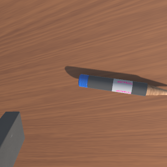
1. How far forward is the marker, measured from the fingertips along where the gripper points?
8.5 cm
